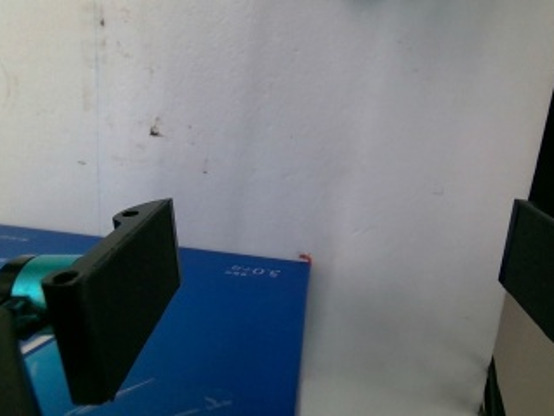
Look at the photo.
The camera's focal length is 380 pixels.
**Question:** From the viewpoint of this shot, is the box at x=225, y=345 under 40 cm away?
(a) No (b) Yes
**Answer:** b

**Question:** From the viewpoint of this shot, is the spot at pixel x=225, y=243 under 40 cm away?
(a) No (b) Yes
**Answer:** b

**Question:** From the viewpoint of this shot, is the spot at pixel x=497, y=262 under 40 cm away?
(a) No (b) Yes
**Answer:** b

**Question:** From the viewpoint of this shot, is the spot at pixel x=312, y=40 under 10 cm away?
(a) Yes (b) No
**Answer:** b

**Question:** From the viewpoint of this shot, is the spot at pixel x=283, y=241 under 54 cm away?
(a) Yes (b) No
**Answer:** a

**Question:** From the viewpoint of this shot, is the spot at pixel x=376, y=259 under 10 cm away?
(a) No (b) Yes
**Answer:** a

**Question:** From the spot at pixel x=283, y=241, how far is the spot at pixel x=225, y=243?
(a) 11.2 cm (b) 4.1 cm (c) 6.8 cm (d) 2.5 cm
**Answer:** b

